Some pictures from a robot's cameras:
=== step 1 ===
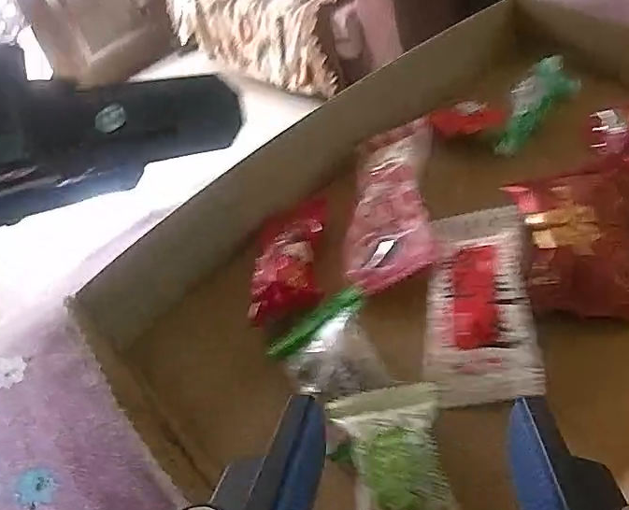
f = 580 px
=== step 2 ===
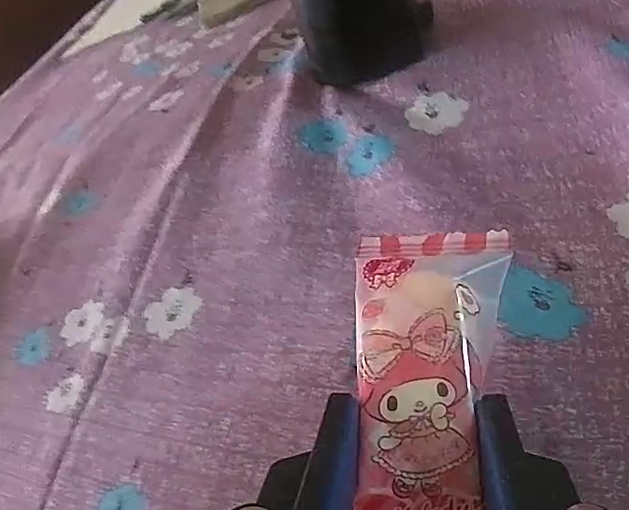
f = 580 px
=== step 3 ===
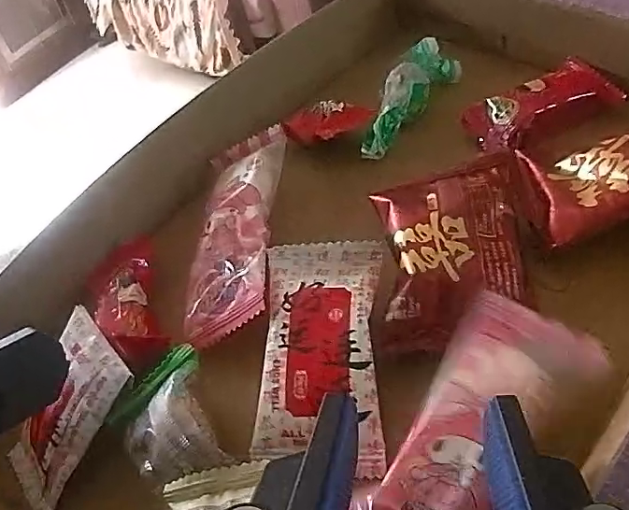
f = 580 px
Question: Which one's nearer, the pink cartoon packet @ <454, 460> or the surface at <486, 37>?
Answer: The pink cartoon packet @ <454, 460>

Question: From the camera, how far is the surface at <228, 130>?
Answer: 259 millimeters

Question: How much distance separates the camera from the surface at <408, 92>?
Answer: 234 millimeters

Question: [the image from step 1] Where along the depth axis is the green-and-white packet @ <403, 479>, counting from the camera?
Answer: 153 millimeters

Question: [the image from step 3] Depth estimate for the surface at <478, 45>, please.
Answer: 263 millimeters

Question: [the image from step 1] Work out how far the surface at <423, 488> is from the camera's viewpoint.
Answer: 150 millimeters

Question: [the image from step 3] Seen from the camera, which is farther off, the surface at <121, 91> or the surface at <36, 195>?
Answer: The surface at <121, 91>

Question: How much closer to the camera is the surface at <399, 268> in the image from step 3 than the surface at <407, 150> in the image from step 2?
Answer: 35 millimeters

